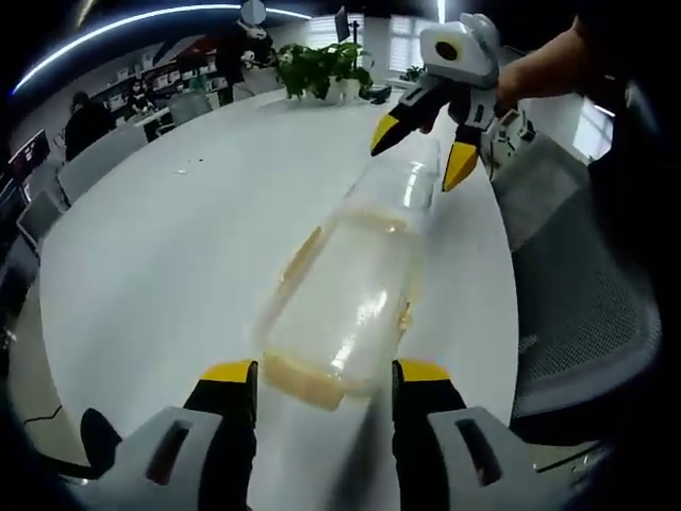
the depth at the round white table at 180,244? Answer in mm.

233 millimeters

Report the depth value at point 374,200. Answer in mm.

289 millimeters

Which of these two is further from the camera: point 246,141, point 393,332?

point 246,141

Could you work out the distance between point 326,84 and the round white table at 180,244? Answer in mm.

743 millimeters

